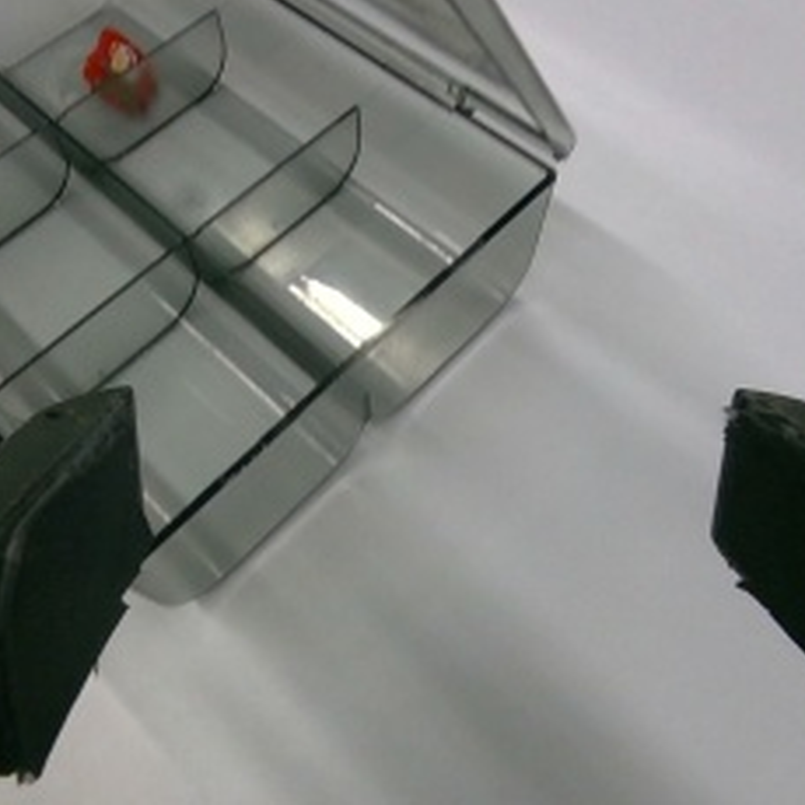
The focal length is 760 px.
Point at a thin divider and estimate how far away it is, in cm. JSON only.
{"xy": [309, 176], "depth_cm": 20.7}
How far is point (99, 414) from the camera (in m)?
0.081
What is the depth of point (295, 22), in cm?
21.4
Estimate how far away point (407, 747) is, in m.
0.157
